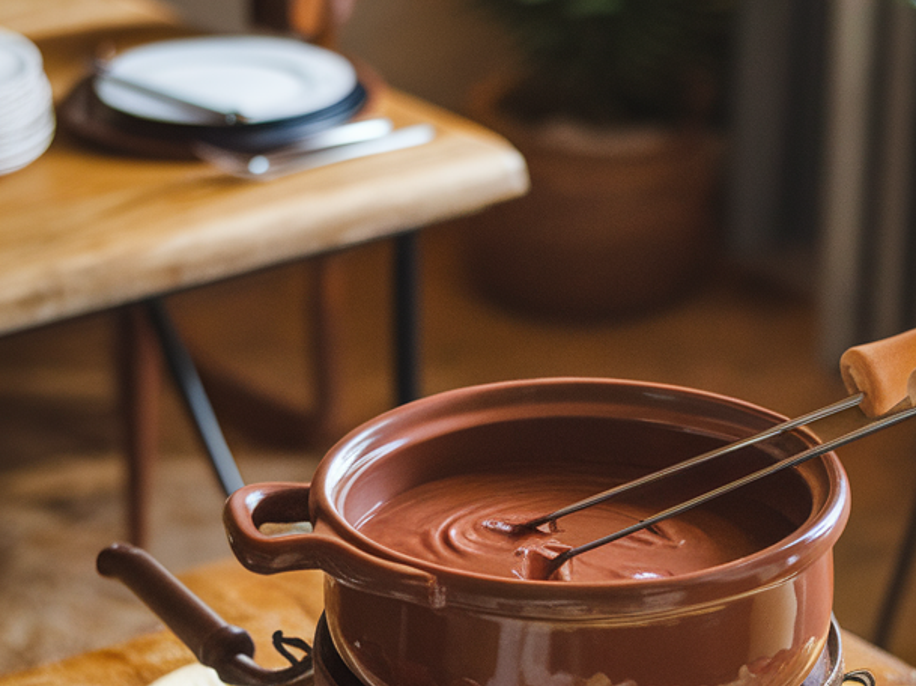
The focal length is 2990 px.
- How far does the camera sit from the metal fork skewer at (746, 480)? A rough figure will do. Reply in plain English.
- The z-distance from the camera to the metal fork skewer at (746, 480) is 1115 mm.
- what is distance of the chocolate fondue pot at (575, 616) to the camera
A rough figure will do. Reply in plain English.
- The z-distance from the camera to the chocolate fondue pot at (575, 616) is 1088 mm.
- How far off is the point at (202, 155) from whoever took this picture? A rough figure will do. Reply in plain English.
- In camera coordinates, the point at (202, 155) has a depth of 1669 mm.
